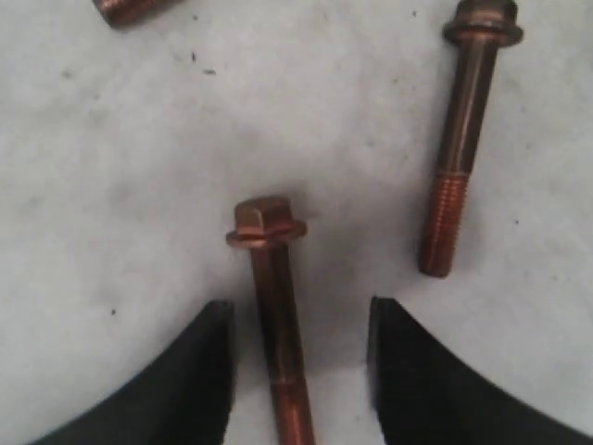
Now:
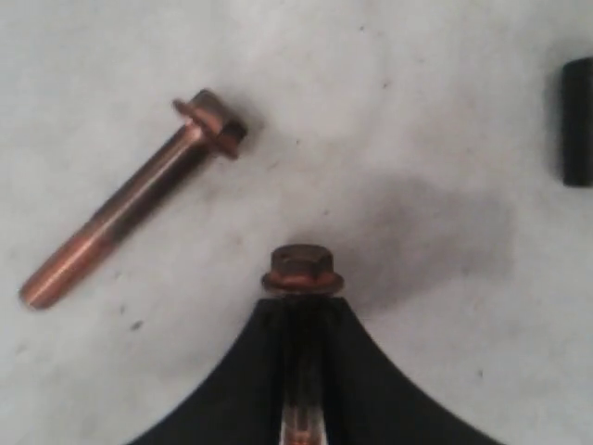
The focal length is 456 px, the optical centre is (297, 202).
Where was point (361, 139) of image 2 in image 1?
out of view
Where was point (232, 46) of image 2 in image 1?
out of view
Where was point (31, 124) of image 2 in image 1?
out of view
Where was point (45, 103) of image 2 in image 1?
out of view
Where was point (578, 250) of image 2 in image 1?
out of view
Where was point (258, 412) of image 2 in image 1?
on the gripper
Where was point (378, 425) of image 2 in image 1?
on the gripper
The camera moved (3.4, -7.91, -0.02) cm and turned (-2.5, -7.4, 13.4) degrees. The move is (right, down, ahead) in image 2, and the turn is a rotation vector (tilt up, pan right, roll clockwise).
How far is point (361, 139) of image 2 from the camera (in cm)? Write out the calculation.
Match in image 1: out of view, so can't triangulate
Depth ≈ 11.8 cm
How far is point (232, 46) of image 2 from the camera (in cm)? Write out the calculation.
Match in image 1: out of view, so can't triangulate
Depth ≈ 11.2 cm
